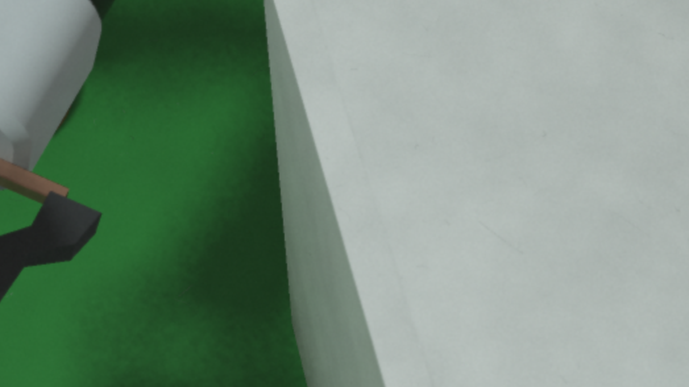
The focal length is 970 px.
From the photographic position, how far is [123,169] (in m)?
0.681

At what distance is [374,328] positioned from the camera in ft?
0.906

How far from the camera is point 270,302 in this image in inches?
24.58

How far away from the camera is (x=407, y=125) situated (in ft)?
1.042

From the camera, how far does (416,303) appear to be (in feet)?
0.922

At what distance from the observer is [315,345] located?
471mm
